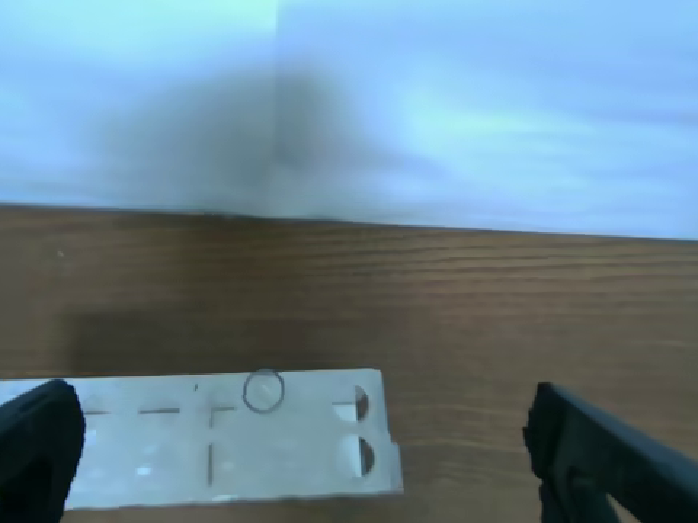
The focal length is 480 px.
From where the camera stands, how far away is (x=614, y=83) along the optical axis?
262mm

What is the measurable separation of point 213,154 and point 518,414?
26.6 cm

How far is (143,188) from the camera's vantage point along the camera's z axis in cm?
32.4

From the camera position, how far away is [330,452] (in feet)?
0.724

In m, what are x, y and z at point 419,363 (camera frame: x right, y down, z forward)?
(0.048, 0.072, 0.335)

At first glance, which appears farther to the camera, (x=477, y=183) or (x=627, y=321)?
(x=627, y=321)

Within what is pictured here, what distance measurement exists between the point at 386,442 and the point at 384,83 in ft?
0.601

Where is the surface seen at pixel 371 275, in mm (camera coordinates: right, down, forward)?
(16, 11, 361)

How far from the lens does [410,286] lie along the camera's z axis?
1.185 ft

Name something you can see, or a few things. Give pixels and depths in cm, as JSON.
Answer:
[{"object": "white perforated plastic rack", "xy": [204, 435], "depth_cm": 21.5}]

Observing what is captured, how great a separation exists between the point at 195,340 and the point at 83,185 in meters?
0.136

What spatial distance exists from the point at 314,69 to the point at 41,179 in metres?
0.210

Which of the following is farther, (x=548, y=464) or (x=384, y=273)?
(x=384, y=273)

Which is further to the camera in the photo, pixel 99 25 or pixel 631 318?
pixel 631 318

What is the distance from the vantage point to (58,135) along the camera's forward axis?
0.274 metres

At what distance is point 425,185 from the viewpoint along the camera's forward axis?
33.7cm

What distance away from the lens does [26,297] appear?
0.312m

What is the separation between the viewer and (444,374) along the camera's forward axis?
33.5 cm
